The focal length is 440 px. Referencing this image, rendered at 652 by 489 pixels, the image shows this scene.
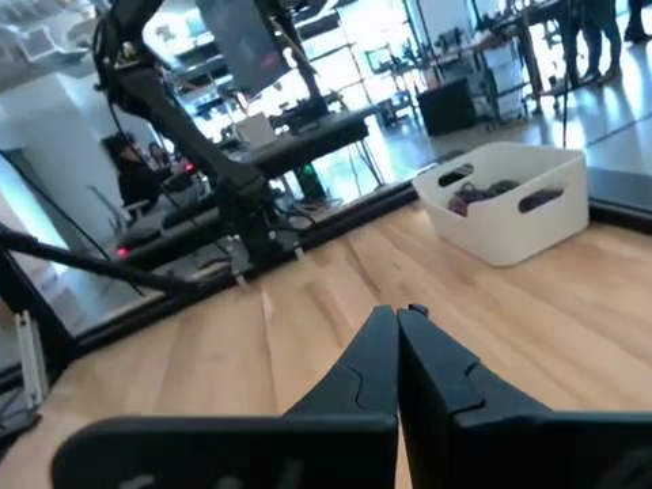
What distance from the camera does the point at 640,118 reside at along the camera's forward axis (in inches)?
119.42

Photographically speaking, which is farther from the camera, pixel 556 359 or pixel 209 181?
pixel 209 181

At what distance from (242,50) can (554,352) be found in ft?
3.724

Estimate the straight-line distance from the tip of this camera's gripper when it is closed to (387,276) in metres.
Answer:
0.455

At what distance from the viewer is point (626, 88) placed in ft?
12.400

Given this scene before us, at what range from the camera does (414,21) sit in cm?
475.0

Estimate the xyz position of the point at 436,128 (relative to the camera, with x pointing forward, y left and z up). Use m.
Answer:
(5.060, -1.300, 1.357)

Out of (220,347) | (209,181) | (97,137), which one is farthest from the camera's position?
(97,137)

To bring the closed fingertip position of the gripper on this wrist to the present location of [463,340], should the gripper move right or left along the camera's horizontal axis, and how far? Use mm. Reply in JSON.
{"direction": "right", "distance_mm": 106}

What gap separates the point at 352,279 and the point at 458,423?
0.535 meters

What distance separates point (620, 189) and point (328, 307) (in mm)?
2358

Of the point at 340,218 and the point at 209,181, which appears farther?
the point at 340,218

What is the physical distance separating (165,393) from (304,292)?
21.1 cm

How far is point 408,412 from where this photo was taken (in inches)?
3.28

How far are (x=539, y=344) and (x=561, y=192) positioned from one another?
0.595 ft

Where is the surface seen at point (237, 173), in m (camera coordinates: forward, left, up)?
(0.724, 0.142, 0.115)

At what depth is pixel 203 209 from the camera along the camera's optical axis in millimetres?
1144

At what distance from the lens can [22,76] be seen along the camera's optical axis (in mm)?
5088

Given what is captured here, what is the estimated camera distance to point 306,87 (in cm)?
144.9

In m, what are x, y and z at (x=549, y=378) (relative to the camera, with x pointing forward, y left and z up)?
(0.305, -0.162, -0.097)

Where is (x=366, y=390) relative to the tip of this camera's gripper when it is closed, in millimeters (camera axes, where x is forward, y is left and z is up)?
(-44, 12, -2)

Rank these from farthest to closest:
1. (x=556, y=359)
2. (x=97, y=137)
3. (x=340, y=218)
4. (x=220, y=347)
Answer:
(x=97, y=137)
(x=340, y=218)
(x=220, y=347)
(x=556, y=359)

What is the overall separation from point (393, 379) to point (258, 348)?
1.568 feet

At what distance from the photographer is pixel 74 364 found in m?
0.720

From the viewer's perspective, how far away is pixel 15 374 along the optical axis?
0.732 metres

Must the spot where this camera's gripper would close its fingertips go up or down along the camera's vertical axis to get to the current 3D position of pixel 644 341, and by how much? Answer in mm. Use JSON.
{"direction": "down", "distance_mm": 51}
